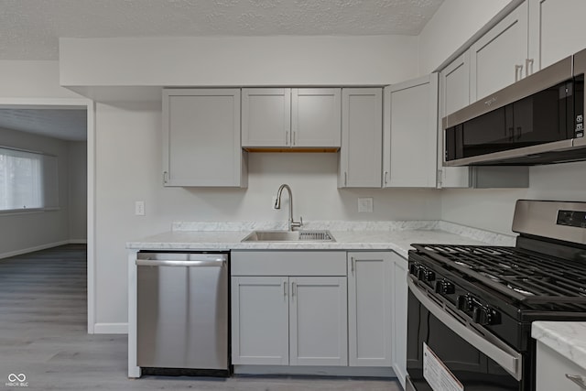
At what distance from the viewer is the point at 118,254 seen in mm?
2977

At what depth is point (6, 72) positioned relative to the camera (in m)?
2.99

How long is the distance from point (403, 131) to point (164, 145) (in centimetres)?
171

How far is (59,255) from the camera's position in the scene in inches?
251

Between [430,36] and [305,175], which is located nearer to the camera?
[430,36]

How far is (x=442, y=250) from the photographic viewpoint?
1.69 m

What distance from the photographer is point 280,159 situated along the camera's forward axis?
2.91 meters

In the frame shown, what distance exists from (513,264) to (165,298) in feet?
6.27

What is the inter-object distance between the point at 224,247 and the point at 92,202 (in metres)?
1.48

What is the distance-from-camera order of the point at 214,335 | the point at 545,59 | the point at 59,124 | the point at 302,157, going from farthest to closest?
the point at 59,124 → the point at 302,157 → the point at 214,335 → the point at 545,59

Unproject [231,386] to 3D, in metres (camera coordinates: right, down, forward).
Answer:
(-0.39, 1.19, 2.18)

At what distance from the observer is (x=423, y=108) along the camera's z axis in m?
2.32

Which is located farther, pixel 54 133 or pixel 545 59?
pixel 54 133

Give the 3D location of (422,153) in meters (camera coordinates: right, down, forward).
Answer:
(0.86, -0.28, 2.32)

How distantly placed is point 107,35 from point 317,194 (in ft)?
6.40

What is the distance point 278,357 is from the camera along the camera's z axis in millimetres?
2227

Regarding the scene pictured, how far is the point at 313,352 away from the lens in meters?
2.23

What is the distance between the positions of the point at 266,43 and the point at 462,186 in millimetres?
1647

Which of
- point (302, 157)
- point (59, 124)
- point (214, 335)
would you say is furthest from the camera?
point (59, 124)

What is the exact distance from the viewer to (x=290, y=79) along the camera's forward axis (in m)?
2.51

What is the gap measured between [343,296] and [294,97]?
4.67 feet

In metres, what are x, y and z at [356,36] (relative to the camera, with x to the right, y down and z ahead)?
(0.46, -1.15, 2.52)
